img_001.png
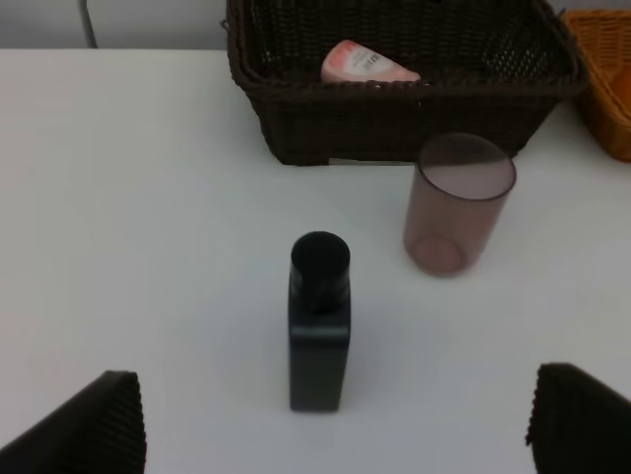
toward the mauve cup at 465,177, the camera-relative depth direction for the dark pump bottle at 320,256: farther
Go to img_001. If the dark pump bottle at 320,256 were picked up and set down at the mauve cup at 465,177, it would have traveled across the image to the right.
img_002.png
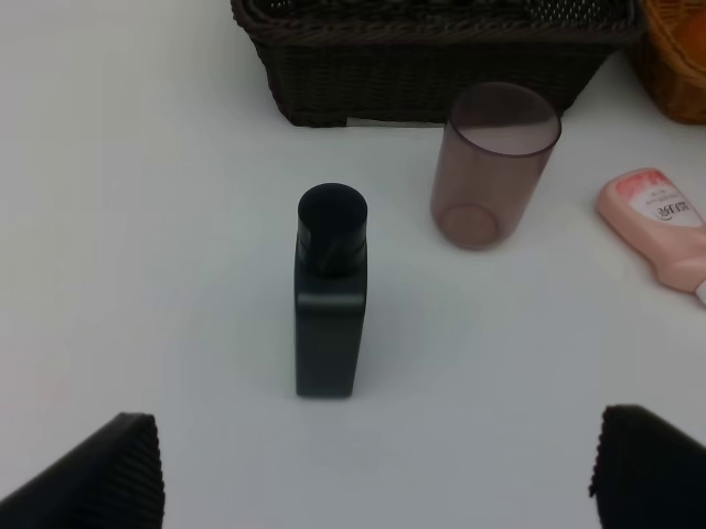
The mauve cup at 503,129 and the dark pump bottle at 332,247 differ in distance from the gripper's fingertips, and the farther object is the mauve cup.
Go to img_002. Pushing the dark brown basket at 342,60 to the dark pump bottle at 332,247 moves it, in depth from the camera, closer
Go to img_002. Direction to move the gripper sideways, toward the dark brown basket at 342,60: left.
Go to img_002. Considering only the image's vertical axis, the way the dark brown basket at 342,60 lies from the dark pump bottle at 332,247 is up.
